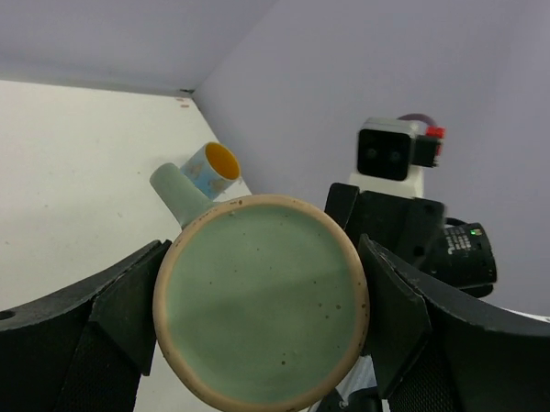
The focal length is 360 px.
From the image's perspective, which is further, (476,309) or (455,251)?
(455,251)

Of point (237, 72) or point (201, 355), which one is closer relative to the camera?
point (201, 355)

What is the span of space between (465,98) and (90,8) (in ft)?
2.189

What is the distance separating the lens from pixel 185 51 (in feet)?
2.581

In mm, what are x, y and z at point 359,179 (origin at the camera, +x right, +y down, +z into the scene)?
(66, -21, 281)

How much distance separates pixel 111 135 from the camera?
0.633 metres

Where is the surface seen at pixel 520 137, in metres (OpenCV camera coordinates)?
(0.451, -0.127, 0.644)

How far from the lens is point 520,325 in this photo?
6.2 cm

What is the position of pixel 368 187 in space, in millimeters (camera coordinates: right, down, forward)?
(73, -14, 276)

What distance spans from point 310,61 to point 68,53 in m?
0.477

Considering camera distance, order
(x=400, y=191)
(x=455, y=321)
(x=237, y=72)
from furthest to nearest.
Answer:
(x=237, y=72) → (x=400, y=191) → (x=455, y=321)

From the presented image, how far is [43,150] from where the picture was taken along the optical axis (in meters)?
0.520

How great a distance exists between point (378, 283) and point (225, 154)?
574 mm

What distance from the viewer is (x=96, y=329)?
0.091 meters

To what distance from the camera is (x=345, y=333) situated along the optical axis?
0.392ft

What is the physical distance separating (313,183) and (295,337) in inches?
29.49

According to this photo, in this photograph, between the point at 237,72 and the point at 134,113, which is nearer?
the point at 134,113

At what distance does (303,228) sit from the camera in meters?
0.130

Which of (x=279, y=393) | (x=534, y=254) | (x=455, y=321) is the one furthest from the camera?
(x=534, y=254)

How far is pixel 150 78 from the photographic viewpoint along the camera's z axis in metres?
0.797

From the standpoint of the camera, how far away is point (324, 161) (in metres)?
0.833

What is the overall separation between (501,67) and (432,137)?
0.516m

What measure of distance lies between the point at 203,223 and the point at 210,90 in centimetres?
88.3
